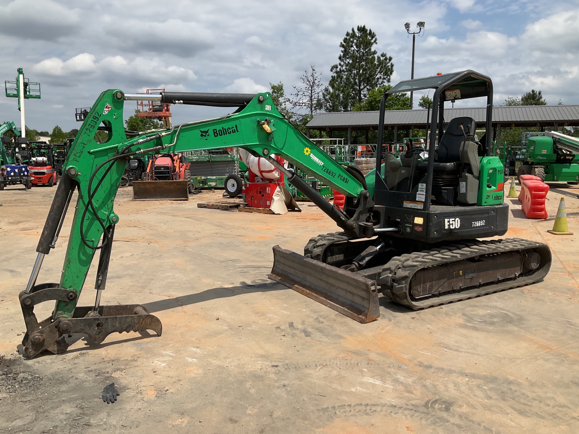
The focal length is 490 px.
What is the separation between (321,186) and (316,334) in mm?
14137

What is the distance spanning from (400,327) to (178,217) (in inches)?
419

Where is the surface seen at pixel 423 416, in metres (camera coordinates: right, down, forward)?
(1.05, 1.58, 3.83)

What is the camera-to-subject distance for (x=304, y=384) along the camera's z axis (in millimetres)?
4348

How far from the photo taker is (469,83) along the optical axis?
7.16 meters

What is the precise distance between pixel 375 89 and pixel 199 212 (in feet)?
115

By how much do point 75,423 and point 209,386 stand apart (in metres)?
1.10

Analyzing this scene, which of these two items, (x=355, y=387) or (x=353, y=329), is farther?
(x=353, y=329)

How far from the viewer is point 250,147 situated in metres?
5.86

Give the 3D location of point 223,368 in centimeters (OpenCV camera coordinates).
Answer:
(-63, 145, 465)

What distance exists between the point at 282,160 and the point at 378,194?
9.20 metres

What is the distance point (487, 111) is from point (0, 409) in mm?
6970

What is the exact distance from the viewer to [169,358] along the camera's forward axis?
4867 millimetres

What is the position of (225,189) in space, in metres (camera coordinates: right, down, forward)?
(-2.67, -1.14, 20.23)

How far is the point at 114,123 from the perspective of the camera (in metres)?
5.05

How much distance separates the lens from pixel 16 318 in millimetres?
5973

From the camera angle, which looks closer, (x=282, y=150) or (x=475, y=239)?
(x=282, y=150)

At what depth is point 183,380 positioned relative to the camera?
4391 millimetres

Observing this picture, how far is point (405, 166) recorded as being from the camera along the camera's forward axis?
7.05 metres

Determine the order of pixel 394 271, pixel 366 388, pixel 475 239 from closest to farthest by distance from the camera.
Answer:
pixel 366 388
pixel 394 271
pixel 475 239

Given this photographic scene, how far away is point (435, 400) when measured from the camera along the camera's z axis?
13.4ft

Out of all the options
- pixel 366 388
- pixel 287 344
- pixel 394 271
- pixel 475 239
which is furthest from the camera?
pixel 475 239

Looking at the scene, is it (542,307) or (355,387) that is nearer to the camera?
(355,387)
